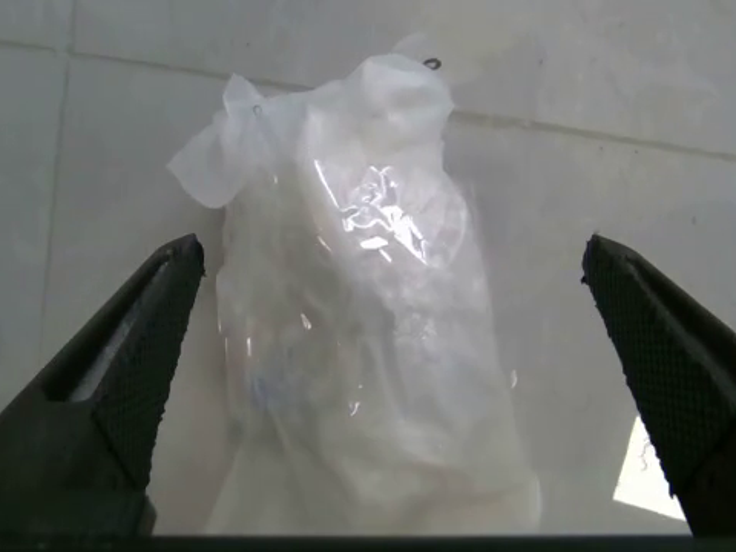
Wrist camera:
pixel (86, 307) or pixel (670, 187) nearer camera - pixel (670, 187)
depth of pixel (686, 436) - 10.4 centimeters
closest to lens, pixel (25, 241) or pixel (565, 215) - pixel (565, 215)
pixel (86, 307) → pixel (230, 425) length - 7.4 centimeters
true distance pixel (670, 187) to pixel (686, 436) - 9.1 centimeters
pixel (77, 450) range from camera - 8.1 centimeters
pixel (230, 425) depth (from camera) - 19.5 centimeters
